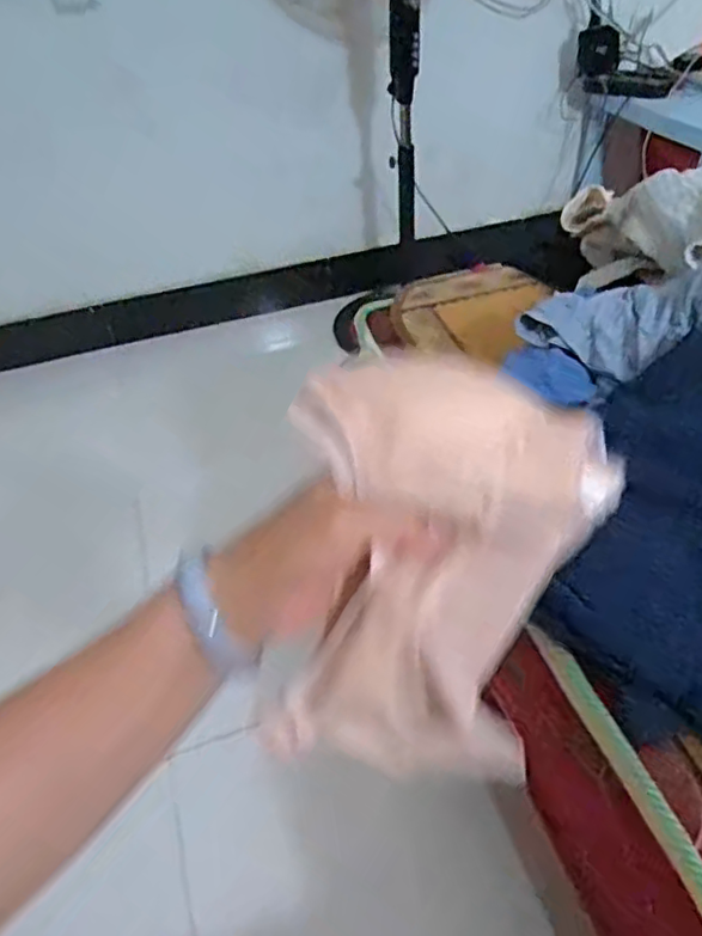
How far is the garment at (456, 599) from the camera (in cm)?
36.2
